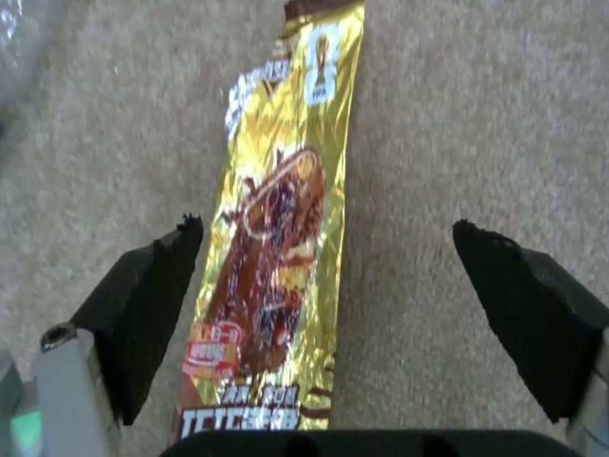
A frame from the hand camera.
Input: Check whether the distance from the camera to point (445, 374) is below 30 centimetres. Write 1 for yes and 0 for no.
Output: 1
